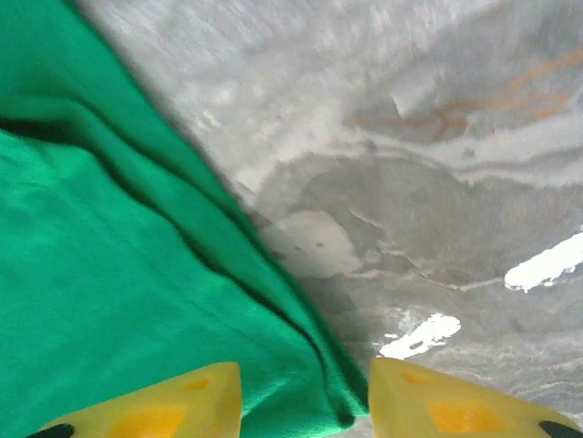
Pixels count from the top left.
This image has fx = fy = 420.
which is deeper point x=79, y=266 or point x=301, y=71

point x=79, y=266

Camera distance of point x=245, y=148? Give it in inches. No need to be exact. Just the number.

4

Has point x=6, y=257 got more than 3.5 in of space between it and the camera?

yes

depth from camera for point x=277, y=204
Give it in inches. No need to be exact. Just the number.

5

How far off is point x=486, y=262 from whoever took this picture? Give it in inches. No need to be exact. Just the number.

4

Could you work out the distance between point x=486, y=262 and point x=79, y=266? Give it in inches. No need to be exact. Just the number.

5

For this image, determine the depth of point x=215, y=47. Give it in inches. No need to be exact. Just the number.

4

